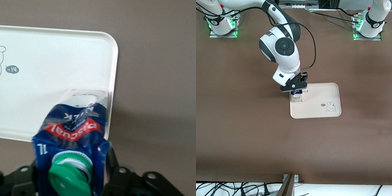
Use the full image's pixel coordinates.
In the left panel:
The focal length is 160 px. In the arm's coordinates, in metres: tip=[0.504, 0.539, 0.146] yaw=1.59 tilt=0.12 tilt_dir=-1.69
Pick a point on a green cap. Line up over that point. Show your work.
Green cap: pixel (70, 178)
Spot straight below the gripper: (78, 156)
Gap right in the picture ≈ 0.004 m
Gap up in the picture ≈ 0.011 m (measured parallel to the ground, though from here the point appears below the landing spot)
Picture right, in the arm's axes = (cos(yaw), sin(yaw)) = (cos(1.59), sin(1.59)) = (-0.019, 1.000)
Picture up, in the arm's axes = (-sin(yaw), cos(yaw)) = (-1.000, -0.019)
Move = gap right · picture right + gap up · picture up = 0.004 · (-0.019, 1.000) + 0.011 · (-1.000, -0.019) = (-0.011, 0.004) m
Goal = tip + move = (0.504, 0.539) + (-0.011, 0.004) = (0.493, 0.543) m
Distance to move = √((-0.011)² + 0.004²) = 0.012 m
Lined up before the move (within 0.02 m)? 0.012 < 0.02, so yes
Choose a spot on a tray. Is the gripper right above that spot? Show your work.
Tray: pixel (31, 90)
Spot straight below the gripper: (78, 156)
Gap right in the picture ≈ -0.118 m
Gap up in the picture ≈ 0.062 m
Picture right, in the arm's axes = (cos(yaw), sin(yaw)) = (cos(1.59), sin(1.59)) = (-0.019, 1.000)
Picture up, in the arm's axes = (-sin(yaw), cos(yaw)) = (-1.000, -0.019)
Move = gap right · picture right + gap up · picture up = -0.118 · (-0.019, 1.000) + 0.062 · (-1.000, -0.019) = (-0.060, -0.119) m
Goal = tip + move = (0.504, 0.539) + (-0.060, -0.119) = (0.444, 0.420) m
Distance to move = √((-0.060)² + (-0.119)²) = 0.133 m
Lined up (within 0.02 m)? 0.133 ≥ 0.02, so no
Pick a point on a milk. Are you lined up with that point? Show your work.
Milk: pixel (72, 131)
Spot straight below the gripper: (78, 156)
Gap right in the picture ≈ 0.000 m
Gap up in the picture ≈ 0.035 m
Picture right, in the arm's axes = (cos(yaw), sin(yaw)) = (cos(1.59), sin(1.59)) = (-0.019, 1.000)
Picture up, in the arm's axes = (-sin(yaw), cos(yaw)) = (-1.000, -0.019)
Move = gap right · picture right + gap up · picture up = 0.000 · (-0.019, 1.000) + 0.035 · (-1.000, -0.019) = (-0.035, -0.001) m
Goal = tip + move = (0.504, 0.539) + (-0.035, -0.001) = (0.469, 0.538) m
Distance to move = √((-0.035)² + (-0.001)²) = 0.035 m
Lined up (within 0.02 m)? 0.035 ≥ 0.02, so no
